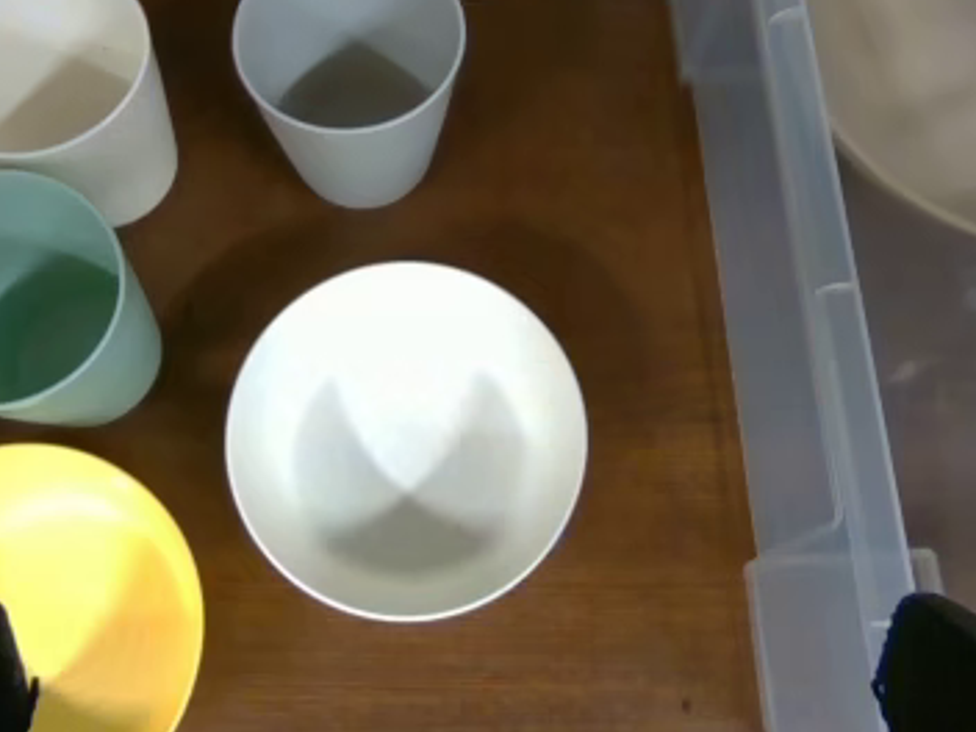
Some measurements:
Sideways, where's the yellow bowl at column 26, row 525 compared to the fingertips?
Answer:
6.2 inches left
Relative to where the hand is now, is the white bowl at column 408, row 433 left or right?
Answer:
left
Do we move right or left to line up with the white cup at column 31, row 65?
Answer:
left
How far should I advance the hand so its fingertips are level with the white cup at column 31, row 65?
Answer:
about 10.9 inches
To line the tool tip up with the white cup at column 31, row 65, do you move up or down in the image?
Answer:
up
